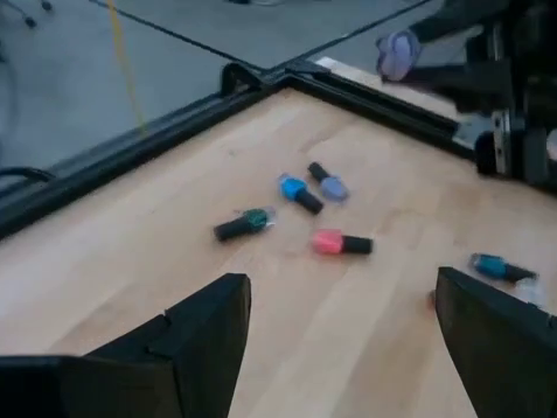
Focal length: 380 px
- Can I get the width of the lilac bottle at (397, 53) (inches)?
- 1.0 inches.
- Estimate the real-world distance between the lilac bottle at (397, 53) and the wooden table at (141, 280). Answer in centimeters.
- 25.7 centimeters.
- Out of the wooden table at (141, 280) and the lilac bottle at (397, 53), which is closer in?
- The lilac bottle.
